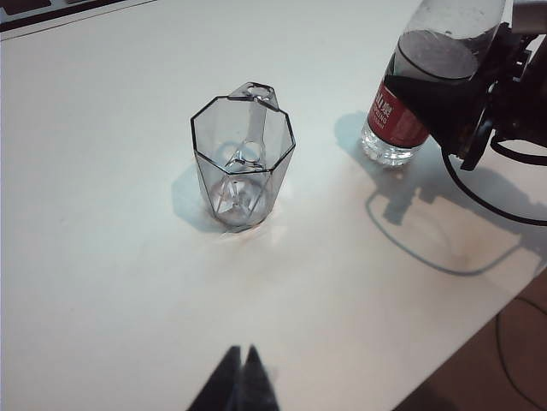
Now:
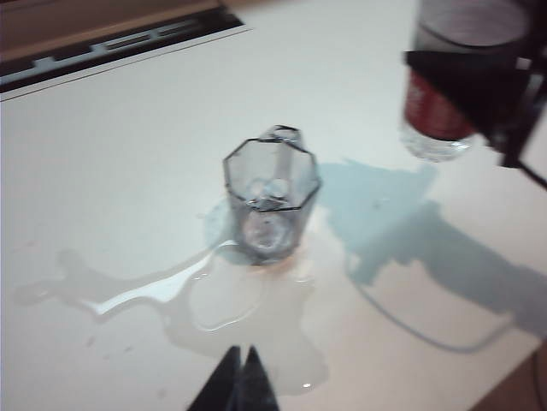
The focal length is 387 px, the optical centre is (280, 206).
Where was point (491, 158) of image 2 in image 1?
hidden
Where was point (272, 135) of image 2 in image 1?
[244, 93]
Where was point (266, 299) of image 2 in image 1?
[240, 268]
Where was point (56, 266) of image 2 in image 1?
[8, 240]
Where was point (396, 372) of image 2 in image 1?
[373, 337]
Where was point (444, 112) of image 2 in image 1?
moved
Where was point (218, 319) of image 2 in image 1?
[189, 291]
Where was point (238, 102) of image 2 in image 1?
[205, 59]
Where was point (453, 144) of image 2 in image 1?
moved
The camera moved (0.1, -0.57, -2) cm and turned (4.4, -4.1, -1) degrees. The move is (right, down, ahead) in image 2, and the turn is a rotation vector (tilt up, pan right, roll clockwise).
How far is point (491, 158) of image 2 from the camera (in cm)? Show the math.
Match in image 1: hidden, so can't triangulate
Depth ~ 49.3 cm
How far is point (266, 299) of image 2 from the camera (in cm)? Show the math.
Match in image 1: (240, 268)
Lens distortion: small
Corrected for the turn = (240, 268) rotated by (-4.4, 4.1, 1) degrees = (266, 298)
Shift in y = 298 - 299 = -1 px, too small to triangulate
Depth ~ 36.3 cm
